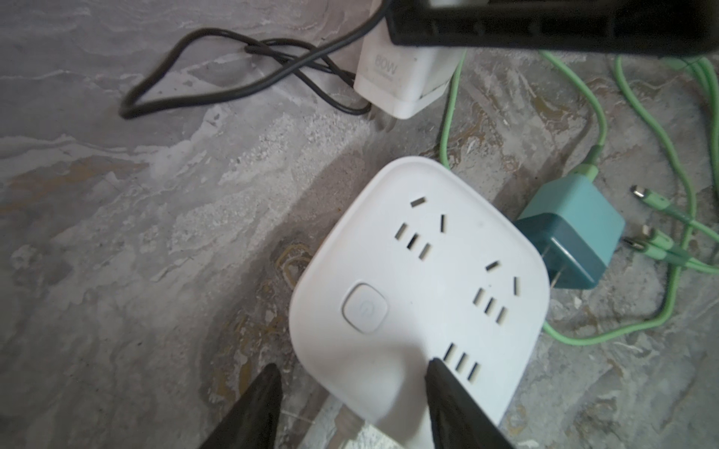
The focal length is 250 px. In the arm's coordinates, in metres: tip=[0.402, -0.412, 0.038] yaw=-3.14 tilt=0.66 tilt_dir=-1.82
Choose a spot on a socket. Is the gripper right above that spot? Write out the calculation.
Socket: pixel (423, 283)
Where the gripper would land: (351, 375)
Error right in the image ≈ 0.027 m
Error up in the image ≈ 0.031 m
Image right, in the arm's axes = (cos(yaw), sin(yaw)) = (cos(-3.14), sin(-3.14)) = (-1.000, -0.002)
Image up, in the arm's axes = (-sin(yaw), cos(yaw)) = (0.002, -1.000)
Move = error right × image right + error up × image up = 0.027 × (-1.000, -0.002) + 0.031 × (0.002, -1.000) = (-0.027, -0.031) m
New position = tip + move = (0.402, -0.412) + (-0.027, -0.031) = (0.375, -0.443) m
Distance to move = √((-0.027)² + (-0.031)²) = 0.041 m
Lined up (within 0.02 m)? 0.041 ≥ 0.02, so no
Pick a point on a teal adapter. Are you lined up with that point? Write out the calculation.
Teal adapter: pixel (570, 222)
Where the gripper would land: (351, 375)
Error right in the image ≈ 0.111 m
Error up in the image ≈ 0.058 m
Image right, in the arm's axes = (cos(yaw), sin(yaw)) = (cos(-3.14), sin(-3.14)) = (-1.000, -0.002)
Image up, in the arm's axes = (-sin(yaw), cos(yaw)) = (0.002, -1.000)
Move = error right × image right + error up × image up = 0.111 × (-1.000, -0.002) + 0.058 × (0.002, -1.000) = (-0.111, -0.058) m
New position = tip + move = (0.402, -0.412) + (-0.111, -0.058) = (0.291, -0.470) m
Distance to move = √((-0.111)² + (-0.058)²) = 0.125 m
Lined up (within 0.02 m)? 0.125 ≥ 0.02, so no
